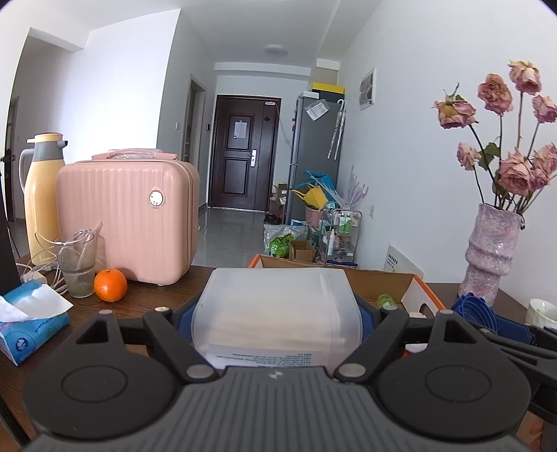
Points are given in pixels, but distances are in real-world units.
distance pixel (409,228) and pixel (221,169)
Roughly 390 centimeters.
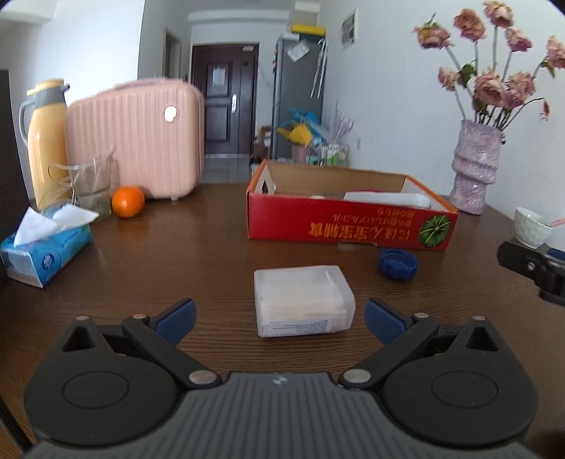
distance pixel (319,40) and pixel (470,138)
Roughly 278 centimeters.
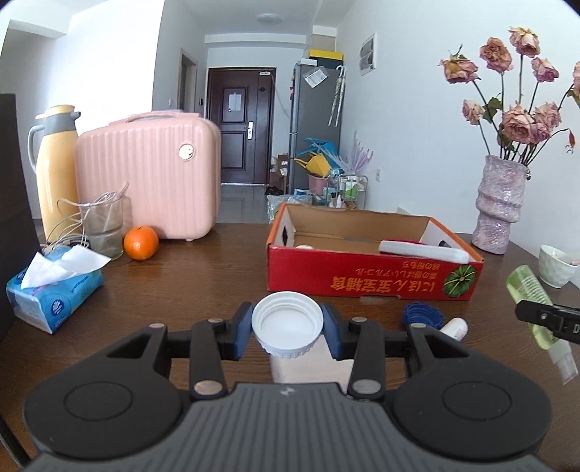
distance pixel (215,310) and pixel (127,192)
Roughly 30 centimeters.
